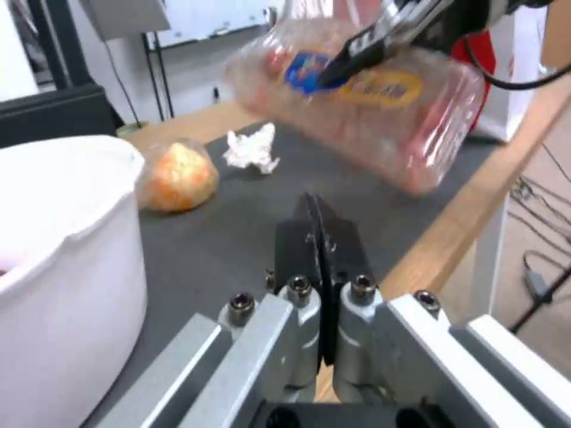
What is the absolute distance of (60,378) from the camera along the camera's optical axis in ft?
0.464

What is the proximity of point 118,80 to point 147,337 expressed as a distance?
9.095ft

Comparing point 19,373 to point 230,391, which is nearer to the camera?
point 230,391

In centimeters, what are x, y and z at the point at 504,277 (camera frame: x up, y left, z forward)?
(-20.8, -98.4, 128.1)

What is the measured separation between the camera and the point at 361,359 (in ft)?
0.298

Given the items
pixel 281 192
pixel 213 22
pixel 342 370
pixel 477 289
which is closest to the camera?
pixel 342 370

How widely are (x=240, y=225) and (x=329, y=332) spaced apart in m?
0.219

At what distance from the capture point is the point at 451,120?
19.5 centimetres

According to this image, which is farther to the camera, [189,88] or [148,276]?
[189,88]

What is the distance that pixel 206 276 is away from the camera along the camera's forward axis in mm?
255

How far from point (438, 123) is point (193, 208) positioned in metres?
0.265

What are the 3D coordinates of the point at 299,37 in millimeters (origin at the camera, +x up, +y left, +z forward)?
(125, -14, 269)

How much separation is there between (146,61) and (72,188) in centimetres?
274.5

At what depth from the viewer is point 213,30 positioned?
2777mm

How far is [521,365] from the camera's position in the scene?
0.066 m

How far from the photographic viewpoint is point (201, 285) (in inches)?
9.77

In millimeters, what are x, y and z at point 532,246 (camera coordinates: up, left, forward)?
(-114, -1217, 1408)

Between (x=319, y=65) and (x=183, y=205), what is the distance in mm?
193

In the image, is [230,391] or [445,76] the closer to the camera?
[230,391]

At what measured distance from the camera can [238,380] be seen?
0.062 metres

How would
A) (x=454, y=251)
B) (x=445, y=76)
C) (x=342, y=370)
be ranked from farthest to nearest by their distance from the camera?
(x=454, y=251)
(x=445, y=76)
(x=342, y=370)

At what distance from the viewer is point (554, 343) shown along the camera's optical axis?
101.0 centimetres

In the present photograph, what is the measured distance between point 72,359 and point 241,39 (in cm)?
337.3
